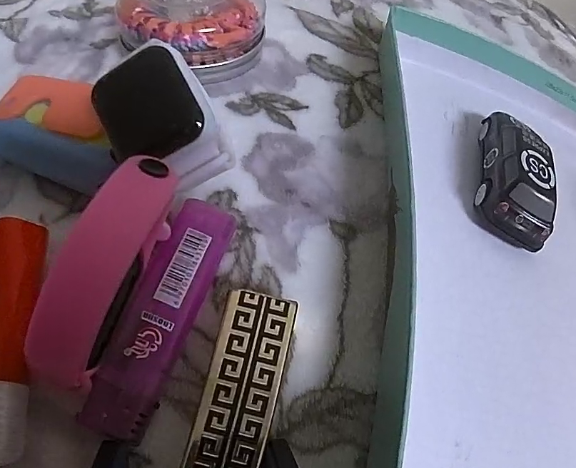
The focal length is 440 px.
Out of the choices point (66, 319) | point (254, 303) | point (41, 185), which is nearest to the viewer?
point (66, 319)

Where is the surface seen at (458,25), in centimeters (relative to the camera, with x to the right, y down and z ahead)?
(12.6, -15.2, 27.2)

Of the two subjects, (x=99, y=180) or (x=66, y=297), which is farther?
(x=99, y=180)

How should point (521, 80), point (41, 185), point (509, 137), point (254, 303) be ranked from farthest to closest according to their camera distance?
point (521, 80)
point (509, 137)
point (41, 185)
point (254, 303)

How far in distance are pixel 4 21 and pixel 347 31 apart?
20.4 centimetres

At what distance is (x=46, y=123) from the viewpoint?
14.5 centimetres

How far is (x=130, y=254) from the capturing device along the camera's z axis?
9.3 cm

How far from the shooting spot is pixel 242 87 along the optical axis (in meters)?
0.194

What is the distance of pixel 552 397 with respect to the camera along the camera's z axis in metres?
0.140

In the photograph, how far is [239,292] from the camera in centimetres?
12.4

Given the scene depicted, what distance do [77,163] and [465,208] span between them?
151 mm

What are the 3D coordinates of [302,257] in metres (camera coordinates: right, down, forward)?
(0.005, 0.008, 0.152)

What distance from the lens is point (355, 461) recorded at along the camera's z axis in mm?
119

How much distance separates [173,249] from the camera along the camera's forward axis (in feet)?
0.435

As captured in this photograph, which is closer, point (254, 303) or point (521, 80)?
point (254, 303)

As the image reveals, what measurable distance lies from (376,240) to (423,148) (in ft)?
0.186

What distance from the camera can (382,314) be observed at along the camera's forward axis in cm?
14.6

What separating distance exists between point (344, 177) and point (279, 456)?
109 mm

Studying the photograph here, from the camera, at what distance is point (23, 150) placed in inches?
5.61

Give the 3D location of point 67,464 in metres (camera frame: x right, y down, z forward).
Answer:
(-0.063, 0.065, 0.103)

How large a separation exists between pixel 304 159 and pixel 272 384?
0.095 metres

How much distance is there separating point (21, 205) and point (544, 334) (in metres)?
0.209

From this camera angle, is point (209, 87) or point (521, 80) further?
point (521, 80)
